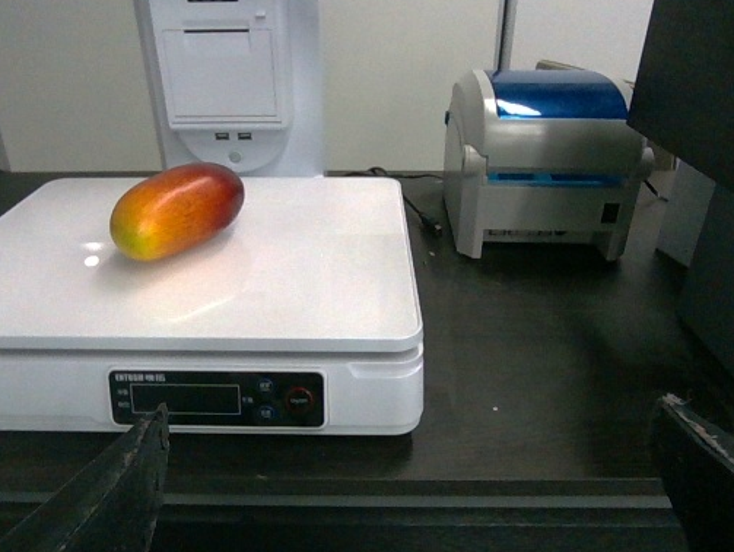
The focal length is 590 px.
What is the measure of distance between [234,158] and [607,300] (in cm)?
41.3

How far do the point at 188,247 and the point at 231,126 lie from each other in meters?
0.209

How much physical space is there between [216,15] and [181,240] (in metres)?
0.268

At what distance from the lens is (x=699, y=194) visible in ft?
1.930

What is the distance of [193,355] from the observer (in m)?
0.355

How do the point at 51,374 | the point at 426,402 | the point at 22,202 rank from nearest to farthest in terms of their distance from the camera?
the point at 51,374, the point at 426,402, the point at 22,202

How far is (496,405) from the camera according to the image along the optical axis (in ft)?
1.424

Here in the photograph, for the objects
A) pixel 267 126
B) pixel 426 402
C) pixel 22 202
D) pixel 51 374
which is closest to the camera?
pixel 51 374

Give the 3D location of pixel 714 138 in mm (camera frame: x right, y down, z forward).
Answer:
(228, -90, 400)

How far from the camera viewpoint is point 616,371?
472 mm

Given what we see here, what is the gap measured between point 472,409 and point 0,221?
1.372ft

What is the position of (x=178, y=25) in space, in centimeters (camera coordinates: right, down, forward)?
(-18.0, -23.9, 56.8)

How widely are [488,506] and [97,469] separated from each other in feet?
1.110

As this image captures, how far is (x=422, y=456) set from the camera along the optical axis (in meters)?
0.386

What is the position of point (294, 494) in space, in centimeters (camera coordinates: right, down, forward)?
(-4.5, 13.7, 36.5)

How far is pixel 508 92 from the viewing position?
23.20 inches

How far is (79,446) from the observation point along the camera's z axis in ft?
1.230

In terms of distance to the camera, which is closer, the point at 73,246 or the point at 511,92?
the point at 73,246

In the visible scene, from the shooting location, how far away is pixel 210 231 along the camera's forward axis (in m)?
0.436

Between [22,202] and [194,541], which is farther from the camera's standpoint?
[22,202]

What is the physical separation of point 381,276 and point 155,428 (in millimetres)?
336

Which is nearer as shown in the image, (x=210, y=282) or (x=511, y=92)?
(x=210, y=282)

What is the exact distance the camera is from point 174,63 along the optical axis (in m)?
0.584
